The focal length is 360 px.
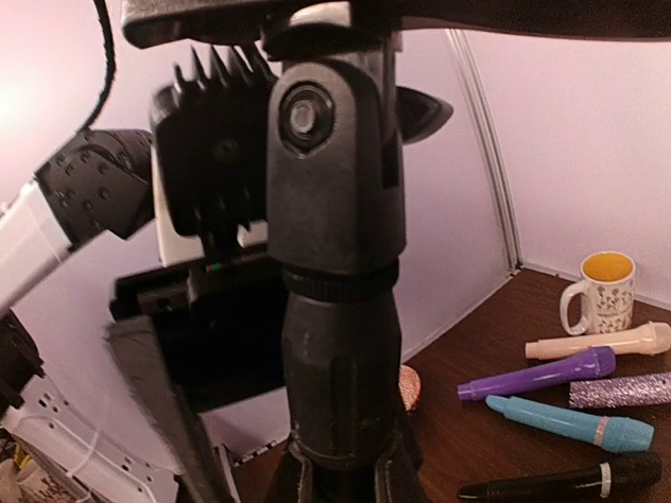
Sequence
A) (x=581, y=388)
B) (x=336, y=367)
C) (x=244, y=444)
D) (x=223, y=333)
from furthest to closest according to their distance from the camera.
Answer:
(x=244, y=444), (x=581, y=388), (x=223, y=333), (x=336, y=367)

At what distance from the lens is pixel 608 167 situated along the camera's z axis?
46.4cm

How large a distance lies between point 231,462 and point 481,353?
46.3cm

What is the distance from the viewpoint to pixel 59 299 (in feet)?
1.386

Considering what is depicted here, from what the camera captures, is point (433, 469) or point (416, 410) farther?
point (416, 410)

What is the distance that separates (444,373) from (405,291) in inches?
6.72

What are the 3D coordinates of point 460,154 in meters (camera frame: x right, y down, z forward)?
(0.241, -0.188, 0.653)

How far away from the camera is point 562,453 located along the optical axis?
0.330m

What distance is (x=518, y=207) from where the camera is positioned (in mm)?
699

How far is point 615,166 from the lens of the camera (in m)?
0.452

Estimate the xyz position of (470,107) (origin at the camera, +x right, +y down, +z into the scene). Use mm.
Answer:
(269, -286, 644)

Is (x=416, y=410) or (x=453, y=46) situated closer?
(x=416, y=410)

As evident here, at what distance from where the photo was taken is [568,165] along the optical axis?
539 mm

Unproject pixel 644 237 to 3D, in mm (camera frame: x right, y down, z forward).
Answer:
(518, -24, 448)

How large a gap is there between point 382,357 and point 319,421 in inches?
0.73

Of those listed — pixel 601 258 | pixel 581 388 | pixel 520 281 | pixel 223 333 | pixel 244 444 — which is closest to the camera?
pixel 223 333

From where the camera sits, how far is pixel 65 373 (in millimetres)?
437

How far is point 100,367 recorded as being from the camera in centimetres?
46.3

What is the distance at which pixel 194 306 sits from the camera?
12.3 cm

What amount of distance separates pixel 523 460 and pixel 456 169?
51.5 cm

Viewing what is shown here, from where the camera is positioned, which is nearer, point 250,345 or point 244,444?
point 250,345

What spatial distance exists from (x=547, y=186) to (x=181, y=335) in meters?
0.684
